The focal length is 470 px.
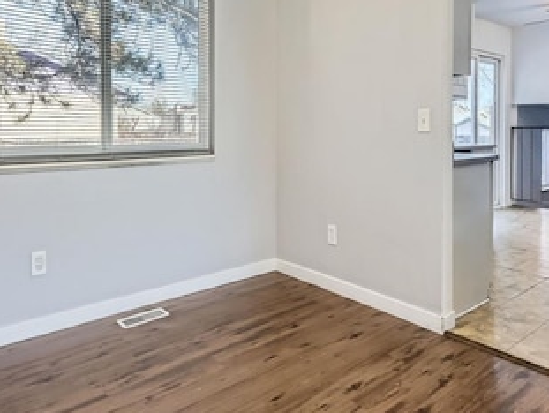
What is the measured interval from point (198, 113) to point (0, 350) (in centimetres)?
171

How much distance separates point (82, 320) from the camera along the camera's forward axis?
2.89 metres

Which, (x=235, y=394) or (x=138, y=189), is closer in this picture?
(x=235, y=394)

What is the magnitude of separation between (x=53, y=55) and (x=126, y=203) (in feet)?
3.10

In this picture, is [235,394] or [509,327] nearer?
[235,394]

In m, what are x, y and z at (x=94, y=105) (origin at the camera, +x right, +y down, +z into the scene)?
(-1.05, -0.61, 2.77)

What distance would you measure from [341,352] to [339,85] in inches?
64.0

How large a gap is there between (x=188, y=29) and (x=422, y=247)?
204 centimetres

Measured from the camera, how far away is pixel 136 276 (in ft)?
10.1

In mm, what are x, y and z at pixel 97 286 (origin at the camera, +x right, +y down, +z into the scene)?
(-1017, 434, 2936)

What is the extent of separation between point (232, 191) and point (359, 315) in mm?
1217

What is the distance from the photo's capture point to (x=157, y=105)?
3029 mm

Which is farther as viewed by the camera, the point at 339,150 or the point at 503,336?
the point at 339,150

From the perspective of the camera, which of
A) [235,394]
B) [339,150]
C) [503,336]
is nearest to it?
[235,394]

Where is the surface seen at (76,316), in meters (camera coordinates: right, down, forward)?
(-1.10, 0.59, 2.87)

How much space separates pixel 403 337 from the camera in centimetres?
265

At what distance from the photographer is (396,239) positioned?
2.86 meters

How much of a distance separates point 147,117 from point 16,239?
3.23ft

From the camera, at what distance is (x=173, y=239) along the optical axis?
10.5 feet

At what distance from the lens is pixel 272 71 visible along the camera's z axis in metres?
3.54

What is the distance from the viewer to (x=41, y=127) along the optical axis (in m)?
2.62

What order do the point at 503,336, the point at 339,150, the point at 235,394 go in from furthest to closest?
the point at 339,150, the point at 503,336, the point at 235,394

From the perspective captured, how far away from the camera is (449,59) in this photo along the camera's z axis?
2.44 metres
